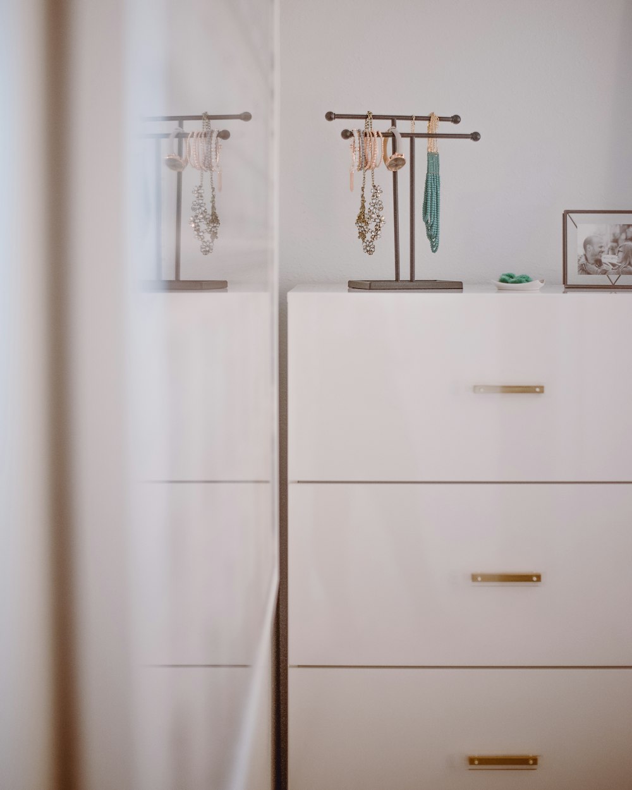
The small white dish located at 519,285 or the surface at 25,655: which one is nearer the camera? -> The surface at 25,655.
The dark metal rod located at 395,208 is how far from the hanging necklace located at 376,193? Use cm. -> 5.1 centimetres.
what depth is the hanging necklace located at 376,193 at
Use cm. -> 129.1 centimetres.
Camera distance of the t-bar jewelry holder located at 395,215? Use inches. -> 49.5 inches.
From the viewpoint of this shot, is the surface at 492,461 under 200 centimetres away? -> Yes.
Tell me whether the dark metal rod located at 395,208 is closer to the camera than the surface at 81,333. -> No.
